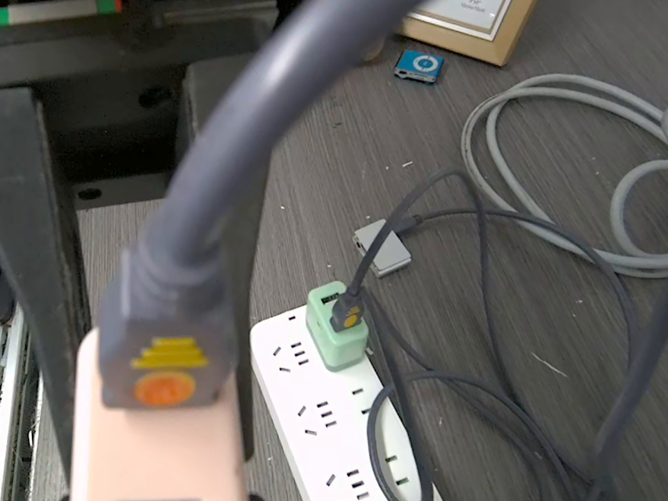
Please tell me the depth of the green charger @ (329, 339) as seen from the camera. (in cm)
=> 34.3 cm
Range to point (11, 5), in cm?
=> 9.4 cm
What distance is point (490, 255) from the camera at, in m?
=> 0.464 m
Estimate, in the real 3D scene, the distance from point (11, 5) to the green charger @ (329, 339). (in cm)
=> 27.6 cm
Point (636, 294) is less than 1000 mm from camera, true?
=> yep
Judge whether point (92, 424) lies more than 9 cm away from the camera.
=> nope
